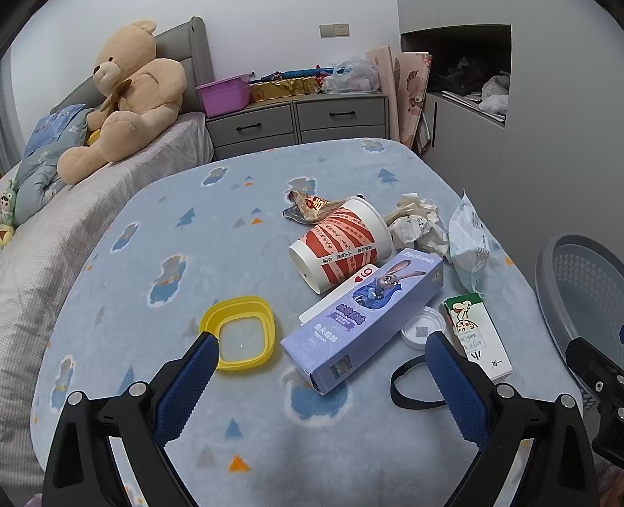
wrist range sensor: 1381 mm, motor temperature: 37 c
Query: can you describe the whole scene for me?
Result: a robot gripper is held over a table with a pale blue patterned cloth, where a paper cup, boxes, crumpled wrappers and a yellow ring-shaped item are lying around. behind it there's a bed with a large teddy bear and a grey cabinet with things piled on top. a grey basket sits off to the right.
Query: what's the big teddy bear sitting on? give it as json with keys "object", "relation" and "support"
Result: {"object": "teddy bear", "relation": "on", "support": "bed"}
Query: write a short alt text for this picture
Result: a two-fingered robot gripper reaches toward a table scattered with packaging and odds and ends in a bedroom.
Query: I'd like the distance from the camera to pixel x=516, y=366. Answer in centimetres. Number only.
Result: 15.6
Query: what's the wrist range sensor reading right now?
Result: 1381 mm
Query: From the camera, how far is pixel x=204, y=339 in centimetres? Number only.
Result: 10.0
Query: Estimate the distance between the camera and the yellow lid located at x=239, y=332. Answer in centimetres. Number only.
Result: 22.7
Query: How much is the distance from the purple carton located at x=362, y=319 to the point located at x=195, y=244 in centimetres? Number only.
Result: 26.5
